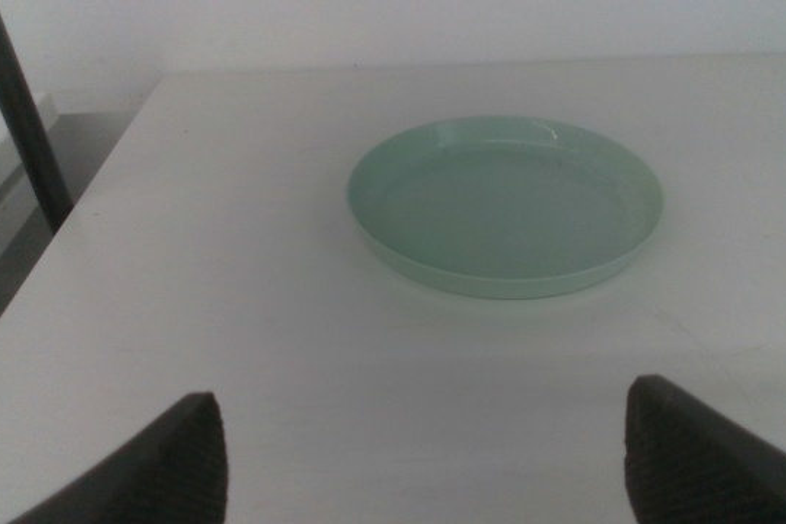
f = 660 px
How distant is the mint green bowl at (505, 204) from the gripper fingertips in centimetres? The fingertips are 30.6cm from the mint green bowl.
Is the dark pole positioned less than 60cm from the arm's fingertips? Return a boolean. True
